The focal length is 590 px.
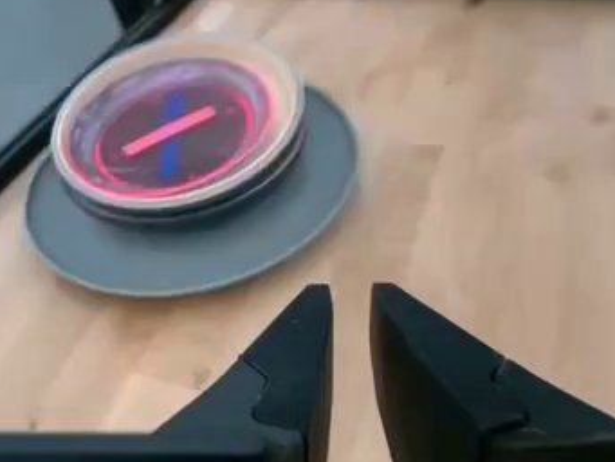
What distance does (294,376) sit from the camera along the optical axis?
0.228 feet

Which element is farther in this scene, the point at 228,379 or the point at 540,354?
the point at 540,354

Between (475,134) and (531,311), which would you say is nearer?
(531,311)

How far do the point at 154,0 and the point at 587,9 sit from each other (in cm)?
48.7

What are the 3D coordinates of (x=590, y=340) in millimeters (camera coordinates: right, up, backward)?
(164, -63, -343)

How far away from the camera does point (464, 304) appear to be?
36.8 cm

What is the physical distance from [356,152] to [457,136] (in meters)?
0.092

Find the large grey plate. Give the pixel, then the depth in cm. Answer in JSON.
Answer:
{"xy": [305, 210], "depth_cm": 42.9}

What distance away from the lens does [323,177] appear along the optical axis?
44.9 cm

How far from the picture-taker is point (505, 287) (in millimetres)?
374

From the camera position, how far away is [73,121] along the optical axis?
454 millimetres

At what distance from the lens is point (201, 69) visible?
1.609 ft

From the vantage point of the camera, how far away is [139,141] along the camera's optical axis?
1.490 ft

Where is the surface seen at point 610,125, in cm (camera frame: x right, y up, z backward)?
(24.7, 8.6, -48.0)

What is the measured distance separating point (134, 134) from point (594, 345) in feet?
1.162

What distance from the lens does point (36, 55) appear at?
2.463 meters

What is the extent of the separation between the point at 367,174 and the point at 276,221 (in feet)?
0.287

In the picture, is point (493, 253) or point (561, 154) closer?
point (493, 253)
